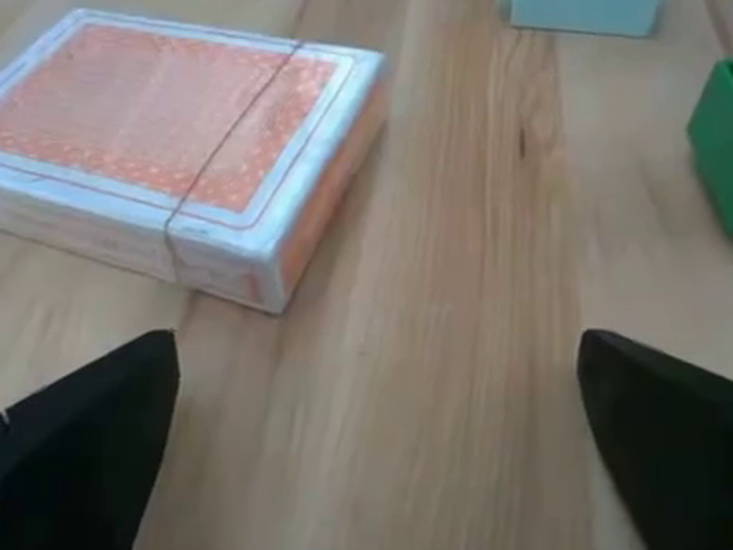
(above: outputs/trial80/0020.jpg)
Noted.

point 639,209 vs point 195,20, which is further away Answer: Point 195,20.
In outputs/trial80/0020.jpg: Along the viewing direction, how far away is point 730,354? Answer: Roughly 107mm.
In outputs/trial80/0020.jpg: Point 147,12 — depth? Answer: Roughly 177mm.
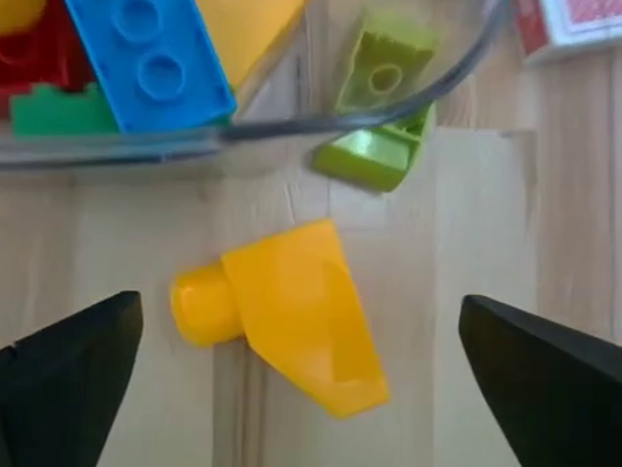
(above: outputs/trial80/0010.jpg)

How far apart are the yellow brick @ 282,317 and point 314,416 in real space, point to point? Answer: Roughly 57mm.
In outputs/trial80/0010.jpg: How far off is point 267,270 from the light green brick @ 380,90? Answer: Roughly 75mm.
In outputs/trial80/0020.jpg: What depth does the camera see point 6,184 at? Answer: Roughly 113mm.
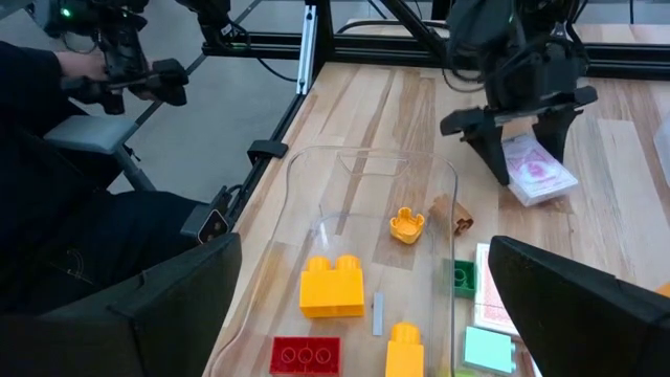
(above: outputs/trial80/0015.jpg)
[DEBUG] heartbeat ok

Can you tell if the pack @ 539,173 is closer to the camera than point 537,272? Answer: Nope.
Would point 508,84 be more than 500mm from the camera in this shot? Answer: Nope.
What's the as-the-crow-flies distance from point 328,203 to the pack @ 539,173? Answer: Roughly 262mm.
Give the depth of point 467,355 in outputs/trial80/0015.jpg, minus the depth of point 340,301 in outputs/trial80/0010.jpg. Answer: 163mm.
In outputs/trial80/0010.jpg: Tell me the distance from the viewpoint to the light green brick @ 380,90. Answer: Roughly 160mm.
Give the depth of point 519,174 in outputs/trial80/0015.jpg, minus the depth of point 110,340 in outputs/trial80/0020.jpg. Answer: 294mm.
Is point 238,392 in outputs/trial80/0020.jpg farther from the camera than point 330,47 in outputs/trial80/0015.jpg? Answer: Nope.
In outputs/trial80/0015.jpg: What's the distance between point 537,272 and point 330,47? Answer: Roughly 656mm.
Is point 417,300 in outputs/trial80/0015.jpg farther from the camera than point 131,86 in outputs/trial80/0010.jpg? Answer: Yep.
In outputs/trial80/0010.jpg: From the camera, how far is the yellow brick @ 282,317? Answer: Roughly 139mm.
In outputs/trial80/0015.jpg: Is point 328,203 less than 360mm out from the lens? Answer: Nope.
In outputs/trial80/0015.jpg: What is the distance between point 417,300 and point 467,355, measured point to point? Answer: Roughly 71mm.
